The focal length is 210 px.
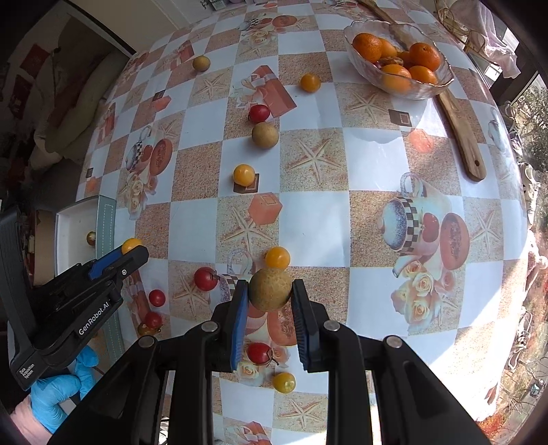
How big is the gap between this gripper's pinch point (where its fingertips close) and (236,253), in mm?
78

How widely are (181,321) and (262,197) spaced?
0.165m

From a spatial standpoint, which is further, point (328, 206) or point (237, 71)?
point (237, 71)

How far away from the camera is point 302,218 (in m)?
0.185

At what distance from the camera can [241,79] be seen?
0.712ft

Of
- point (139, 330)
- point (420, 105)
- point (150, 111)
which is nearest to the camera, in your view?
point (420, 105)

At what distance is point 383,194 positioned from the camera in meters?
0.166

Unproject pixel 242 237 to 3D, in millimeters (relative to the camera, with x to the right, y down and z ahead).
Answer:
(-25, 3, 198)

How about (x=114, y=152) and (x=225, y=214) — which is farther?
(x=114, y=152)

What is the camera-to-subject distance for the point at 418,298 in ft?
0.489

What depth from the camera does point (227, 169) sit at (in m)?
0.209

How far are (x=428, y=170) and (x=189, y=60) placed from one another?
1.288ft

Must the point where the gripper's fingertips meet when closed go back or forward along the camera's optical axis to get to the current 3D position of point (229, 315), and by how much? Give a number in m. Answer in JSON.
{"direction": "back", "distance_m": 0.046}

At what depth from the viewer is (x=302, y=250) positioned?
0.599ft

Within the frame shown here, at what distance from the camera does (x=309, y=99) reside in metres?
0.191

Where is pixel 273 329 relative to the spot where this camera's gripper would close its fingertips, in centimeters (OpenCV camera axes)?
(0.3, 5.3, 5.4)

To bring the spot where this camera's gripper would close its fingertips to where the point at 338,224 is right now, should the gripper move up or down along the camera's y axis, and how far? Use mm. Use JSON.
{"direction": "up", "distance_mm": 44}

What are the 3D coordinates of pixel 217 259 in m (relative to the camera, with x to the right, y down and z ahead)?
(-0.051, 0.026, 0.203)

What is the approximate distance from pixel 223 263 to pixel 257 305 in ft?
0.323

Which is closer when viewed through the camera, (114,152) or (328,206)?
(328,206)

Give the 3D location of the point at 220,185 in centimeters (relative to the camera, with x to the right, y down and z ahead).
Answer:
(-4.9, -5.0, 20.9)

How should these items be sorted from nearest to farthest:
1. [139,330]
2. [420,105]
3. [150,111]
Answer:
[420,105], [139,330], [150,111]

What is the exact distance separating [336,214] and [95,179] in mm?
409

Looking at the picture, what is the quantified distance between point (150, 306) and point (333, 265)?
22.0 cm

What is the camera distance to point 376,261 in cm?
16.4

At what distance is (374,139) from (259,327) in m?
0.213

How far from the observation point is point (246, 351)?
18.8 cm
